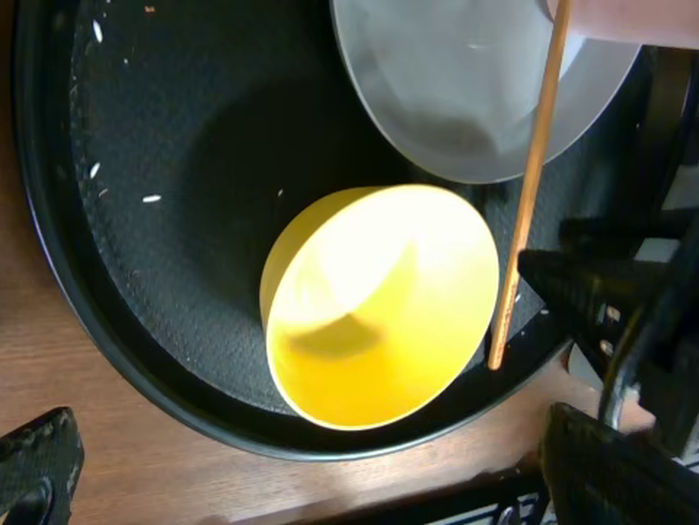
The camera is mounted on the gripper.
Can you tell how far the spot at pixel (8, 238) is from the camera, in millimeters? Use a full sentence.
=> The spot at pixel (8, 238) is at a depth of 172 millimeters.
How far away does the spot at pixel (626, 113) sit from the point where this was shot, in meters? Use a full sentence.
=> The depth of the spot at pixel (626, 113) is 0.307 meters.
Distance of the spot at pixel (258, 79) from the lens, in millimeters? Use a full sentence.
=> The camera sees the spot at pixel (258, 79) at a depth of 195 millimeters.
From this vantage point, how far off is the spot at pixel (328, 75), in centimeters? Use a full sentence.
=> The estimated depth of the spot at pixel (328, 75) from the camera is 20.8 centimeters.
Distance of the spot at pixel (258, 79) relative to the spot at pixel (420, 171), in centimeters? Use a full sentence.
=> The estimated distance from the spot at pixel (258, 79) to the spot at pixel (420, 171) is 9.7 centimeters.
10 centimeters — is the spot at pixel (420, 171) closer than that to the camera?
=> No
